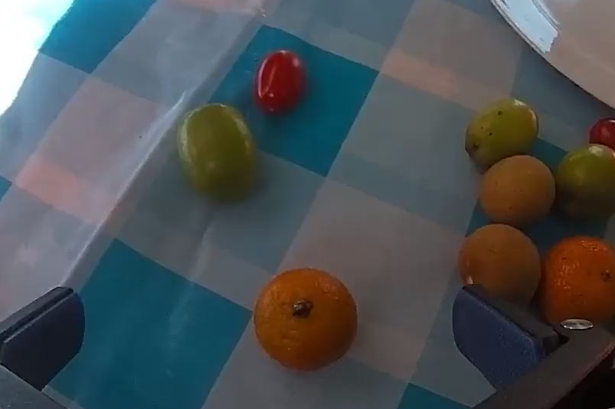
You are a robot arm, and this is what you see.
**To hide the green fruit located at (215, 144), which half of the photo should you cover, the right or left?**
Left

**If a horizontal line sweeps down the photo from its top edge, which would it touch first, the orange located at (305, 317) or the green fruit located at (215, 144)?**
The green fruit

